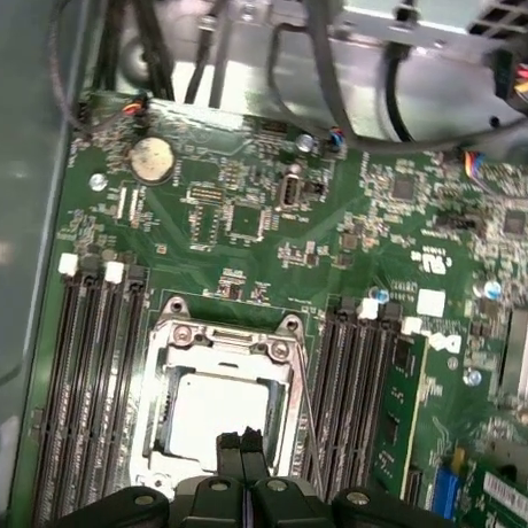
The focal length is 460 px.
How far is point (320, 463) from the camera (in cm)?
21.6
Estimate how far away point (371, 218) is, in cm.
22.0
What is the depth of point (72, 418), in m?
0.212
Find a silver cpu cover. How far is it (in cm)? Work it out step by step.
Location: (217, 379)
Edges: (143, 392), (299, 415)
Apparent span = √((299 - 143)² + (415 - 392)²) = 158 px
True span ≈ 7.5 cm
Depth = focal length × true span / apparent span = 460 × 7.5 / 158 = 21.8 cm
